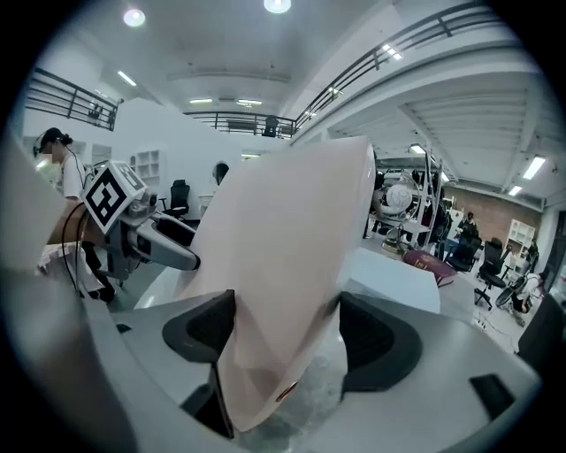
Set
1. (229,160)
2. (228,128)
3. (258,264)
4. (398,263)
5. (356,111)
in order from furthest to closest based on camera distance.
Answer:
(228,128)
(229,160)
(356,111)
(398,263)
(258,264)

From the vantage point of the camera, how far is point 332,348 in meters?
0.184

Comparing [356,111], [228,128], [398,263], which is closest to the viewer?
[398,263]

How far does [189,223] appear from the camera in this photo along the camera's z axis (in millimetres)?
2898

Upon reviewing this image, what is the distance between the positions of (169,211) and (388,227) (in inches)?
160.90

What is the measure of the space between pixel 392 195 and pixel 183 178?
12.435ft

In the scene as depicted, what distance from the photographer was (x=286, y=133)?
4.720 meters

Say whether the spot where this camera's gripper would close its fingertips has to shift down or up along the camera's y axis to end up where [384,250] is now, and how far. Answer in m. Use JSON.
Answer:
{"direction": "down", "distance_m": 0.071}

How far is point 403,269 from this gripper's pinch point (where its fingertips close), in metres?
0.438

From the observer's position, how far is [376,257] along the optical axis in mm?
400

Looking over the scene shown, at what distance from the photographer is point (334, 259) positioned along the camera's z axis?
0.067 meters

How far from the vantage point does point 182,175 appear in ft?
8.593

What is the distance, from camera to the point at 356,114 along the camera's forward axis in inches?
65.08

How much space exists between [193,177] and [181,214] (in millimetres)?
936

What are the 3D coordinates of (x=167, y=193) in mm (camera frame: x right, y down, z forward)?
(-2859, -836, 2563)

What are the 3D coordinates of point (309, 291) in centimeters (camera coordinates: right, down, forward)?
(1.3, 3.4, 6.6)

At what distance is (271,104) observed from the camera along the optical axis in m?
5.632

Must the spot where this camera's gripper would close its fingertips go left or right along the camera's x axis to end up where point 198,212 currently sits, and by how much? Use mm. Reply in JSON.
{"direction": "left", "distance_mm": 2141}

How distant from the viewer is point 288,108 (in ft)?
16.403

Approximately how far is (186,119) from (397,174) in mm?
4371

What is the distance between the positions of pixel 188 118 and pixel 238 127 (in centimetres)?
210.7

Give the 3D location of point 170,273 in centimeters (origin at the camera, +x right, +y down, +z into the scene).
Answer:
(-34.8, 14.0, 31.7)

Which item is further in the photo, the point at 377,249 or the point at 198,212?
the point at 198,212

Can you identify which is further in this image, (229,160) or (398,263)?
(229,160)

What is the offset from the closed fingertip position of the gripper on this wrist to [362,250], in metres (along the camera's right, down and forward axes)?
(0.294, 0.034, 0.347)

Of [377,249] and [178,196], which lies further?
[178,196]

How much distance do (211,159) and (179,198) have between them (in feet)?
3.980
